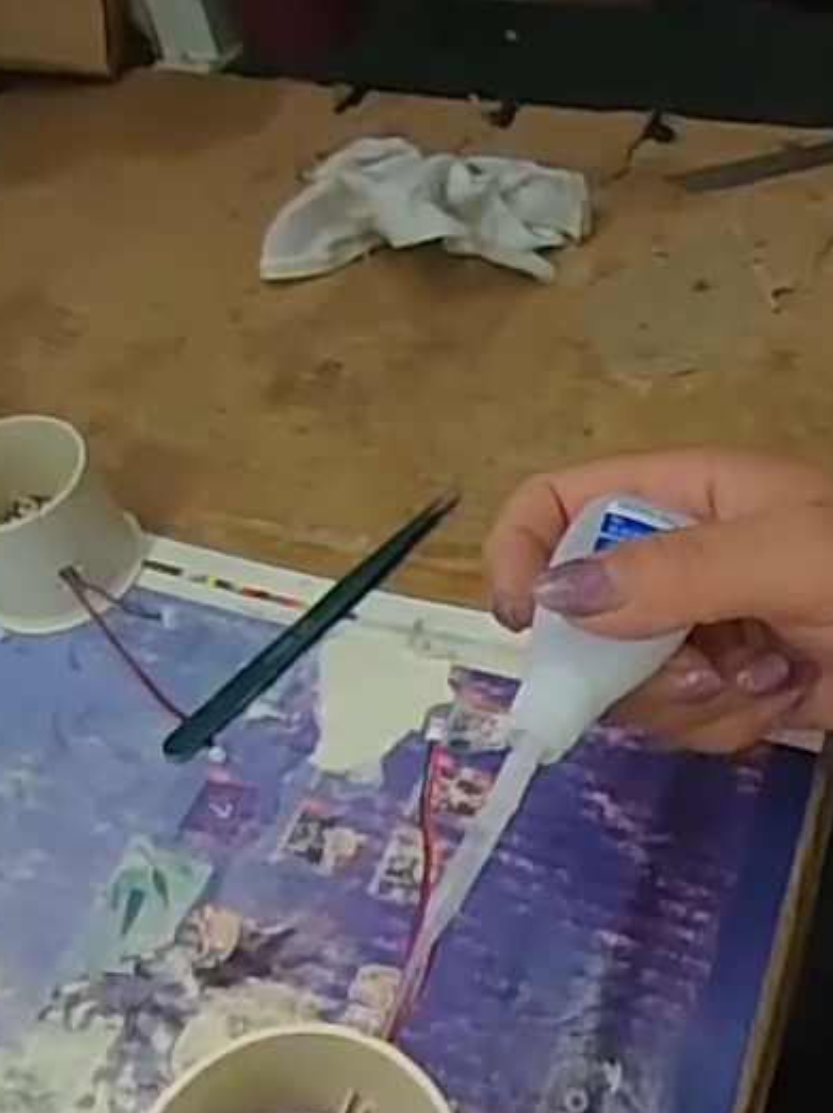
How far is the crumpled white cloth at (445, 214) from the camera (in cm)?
52.4
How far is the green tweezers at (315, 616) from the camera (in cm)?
40.6
